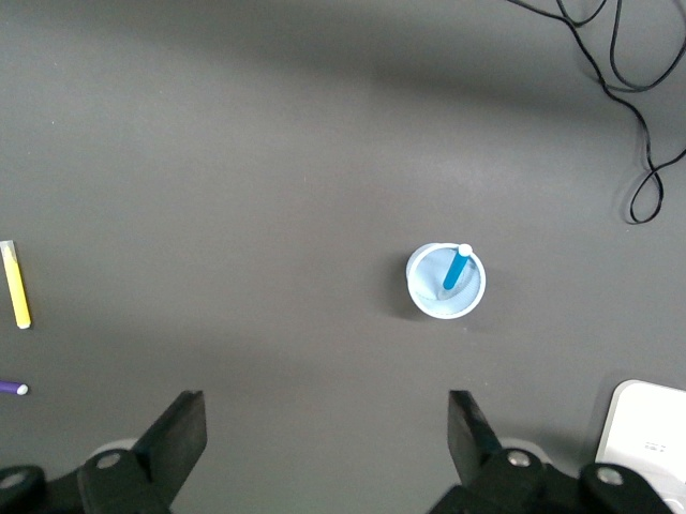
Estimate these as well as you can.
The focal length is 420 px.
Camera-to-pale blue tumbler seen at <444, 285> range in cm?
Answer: About 54.2 cm.
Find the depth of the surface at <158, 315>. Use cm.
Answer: Somewhere near 60.9 cm.
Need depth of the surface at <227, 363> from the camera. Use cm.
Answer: I'd say 60.9 cm.
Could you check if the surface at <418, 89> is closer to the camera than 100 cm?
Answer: yes
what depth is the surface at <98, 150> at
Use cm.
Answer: 59.4 cm, roughly.
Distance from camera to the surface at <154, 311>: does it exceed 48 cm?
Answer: yes
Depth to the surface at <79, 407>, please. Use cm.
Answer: Roughly 62.8 cm.
